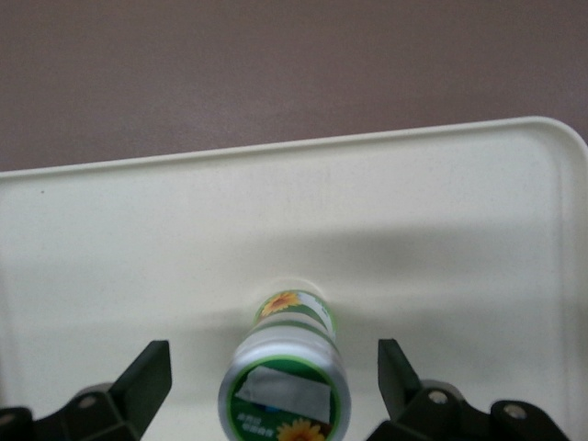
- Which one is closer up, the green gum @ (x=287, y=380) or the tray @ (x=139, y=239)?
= green gum
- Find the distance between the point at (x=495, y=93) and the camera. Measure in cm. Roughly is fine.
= 21
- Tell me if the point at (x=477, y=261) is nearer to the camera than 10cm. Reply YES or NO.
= NO
